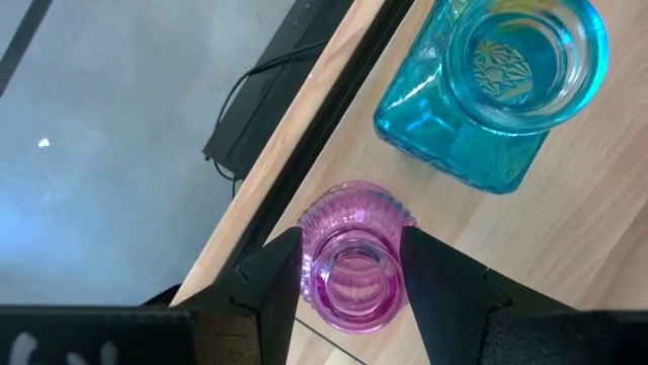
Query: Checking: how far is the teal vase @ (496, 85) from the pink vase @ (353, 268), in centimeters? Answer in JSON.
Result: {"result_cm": 7.4}
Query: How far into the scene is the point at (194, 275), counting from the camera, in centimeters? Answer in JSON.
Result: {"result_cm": 27.8}
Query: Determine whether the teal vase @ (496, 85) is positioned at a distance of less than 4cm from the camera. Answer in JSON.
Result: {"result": false}
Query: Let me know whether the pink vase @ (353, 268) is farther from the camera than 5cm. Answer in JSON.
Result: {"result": true}
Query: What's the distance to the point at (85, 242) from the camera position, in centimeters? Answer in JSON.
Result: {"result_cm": 123.4}
